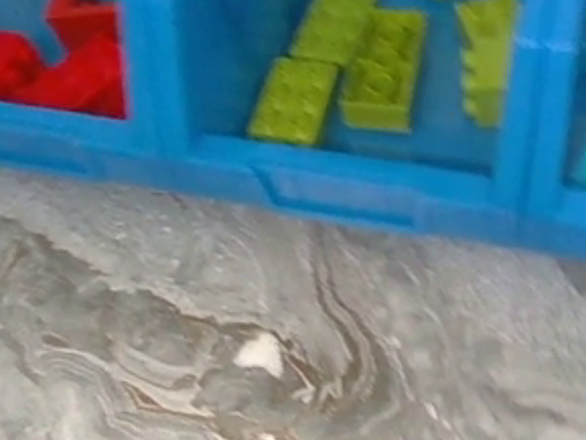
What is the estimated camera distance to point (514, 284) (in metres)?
0.34

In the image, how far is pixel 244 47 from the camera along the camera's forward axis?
0.37 meters

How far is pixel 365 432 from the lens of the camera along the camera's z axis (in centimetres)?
32.1

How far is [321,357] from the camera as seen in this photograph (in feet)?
1.12

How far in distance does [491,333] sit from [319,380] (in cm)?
7.5

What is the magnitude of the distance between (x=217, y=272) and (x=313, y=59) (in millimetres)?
120

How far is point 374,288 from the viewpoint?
0.35m

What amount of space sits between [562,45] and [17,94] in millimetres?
274

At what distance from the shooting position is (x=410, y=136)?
1.264 ft

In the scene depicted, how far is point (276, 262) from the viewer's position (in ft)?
1.21

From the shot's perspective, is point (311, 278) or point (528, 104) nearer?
point (528, 104)

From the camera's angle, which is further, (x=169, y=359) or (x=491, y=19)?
(x=491, y=19)

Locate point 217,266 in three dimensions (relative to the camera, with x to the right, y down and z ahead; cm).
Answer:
(-3.3, 2.1, 37.5)

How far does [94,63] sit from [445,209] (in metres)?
0.20

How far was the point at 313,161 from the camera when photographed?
0.33 metres

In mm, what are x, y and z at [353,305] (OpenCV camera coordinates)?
(27, 37, 351)

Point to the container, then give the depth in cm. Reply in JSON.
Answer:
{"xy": [380, 193], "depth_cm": 31.8}

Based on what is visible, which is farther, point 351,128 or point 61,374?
point 351,128
